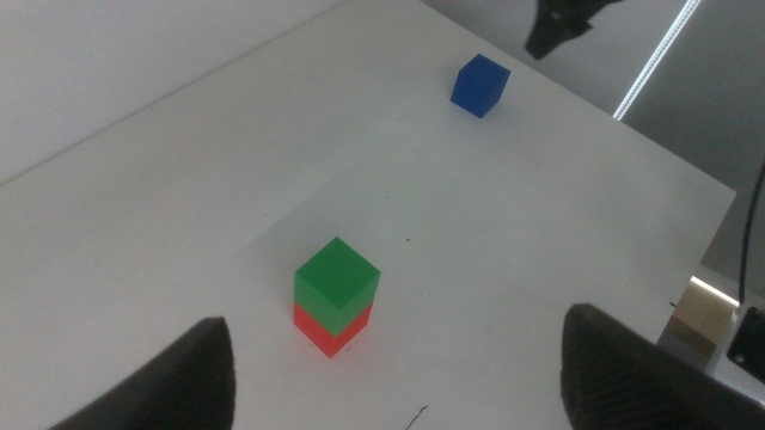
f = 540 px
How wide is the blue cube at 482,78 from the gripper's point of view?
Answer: About 7 cm, judging by the image.
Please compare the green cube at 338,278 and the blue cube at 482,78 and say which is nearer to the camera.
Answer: The green cube is closer.
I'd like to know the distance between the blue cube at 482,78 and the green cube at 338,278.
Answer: Roughly 41 cm.
